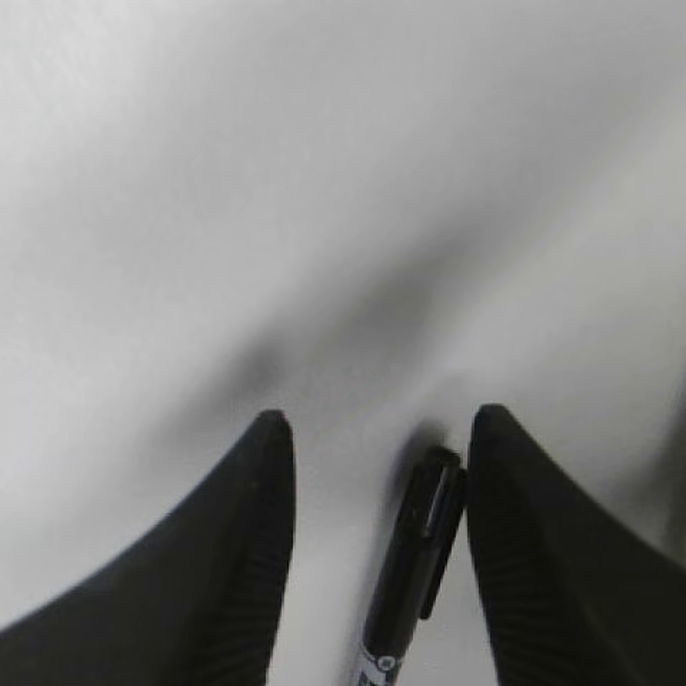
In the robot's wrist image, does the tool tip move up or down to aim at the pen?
Camera frame says down.
